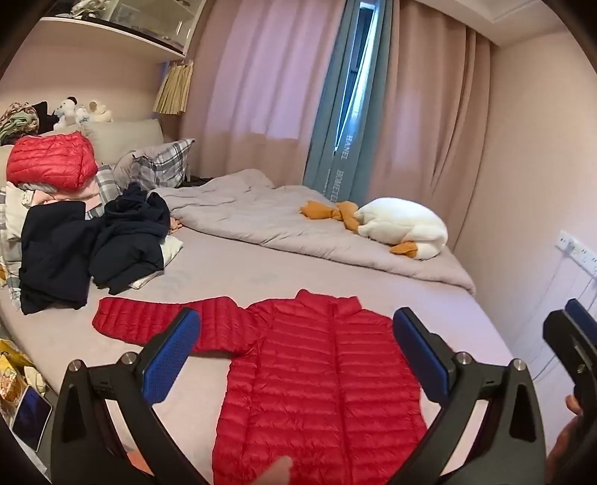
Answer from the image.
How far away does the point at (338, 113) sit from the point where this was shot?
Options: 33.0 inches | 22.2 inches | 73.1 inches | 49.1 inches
49.1 inches
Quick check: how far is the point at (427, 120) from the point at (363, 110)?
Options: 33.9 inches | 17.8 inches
17.8 inches
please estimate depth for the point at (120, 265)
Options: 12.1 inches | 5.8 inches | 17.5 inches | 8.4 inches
17.5 inches
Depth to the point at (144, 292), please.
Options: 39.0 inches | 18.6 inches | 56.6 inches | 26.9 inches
18.6 inches
